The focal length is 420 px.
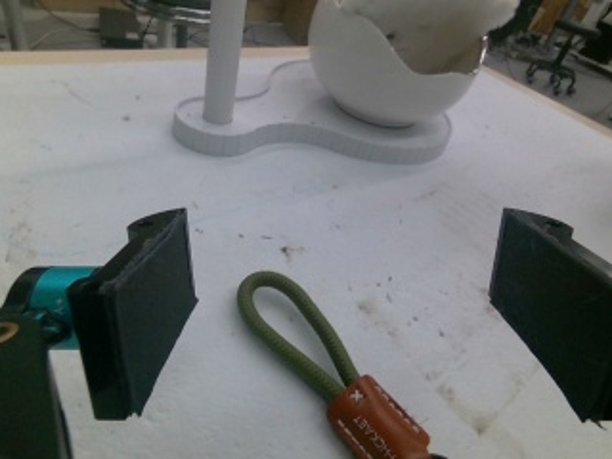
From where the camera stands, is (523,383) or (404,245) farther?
(404,245)

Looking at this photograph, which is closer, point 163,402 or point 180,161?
point 163,402

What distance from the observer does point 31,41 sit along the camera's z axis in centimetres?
176.0

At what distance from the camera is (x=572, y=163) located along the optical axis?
41.1cm

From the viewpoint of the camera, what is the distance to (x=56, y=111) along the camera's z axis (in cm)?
27.3

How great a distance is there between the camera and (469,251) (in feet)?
0.854

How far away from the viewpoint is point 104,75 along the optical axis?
1.070 feet

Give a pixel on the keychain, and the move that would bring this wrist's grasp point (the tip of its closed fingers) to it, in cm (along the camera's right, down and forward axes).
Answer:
(306, 349), offset (-0.9, 4.4, 6.6)

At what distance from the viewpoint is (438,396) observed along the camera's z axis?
6.92 inches

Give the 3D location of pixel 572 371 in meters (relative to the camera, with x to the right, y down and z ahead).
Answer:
(0.052, 0.028, 0.080)

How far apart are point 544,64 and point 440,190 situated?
3962mm

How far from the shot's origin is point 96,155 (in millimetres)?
248

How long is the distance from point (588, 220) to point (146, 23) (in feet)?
7.497

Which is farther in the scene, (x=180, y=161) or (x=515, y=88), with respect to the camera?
(x=515, y=88)

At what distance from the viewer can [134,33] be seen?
1990 mm

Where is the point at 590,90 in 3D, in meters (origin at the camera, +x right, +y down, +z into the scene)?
(2.441, -1.192, 3.537)

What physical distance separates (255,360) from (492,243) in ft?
0.596

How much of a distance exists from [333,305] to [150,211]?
109 millimetres
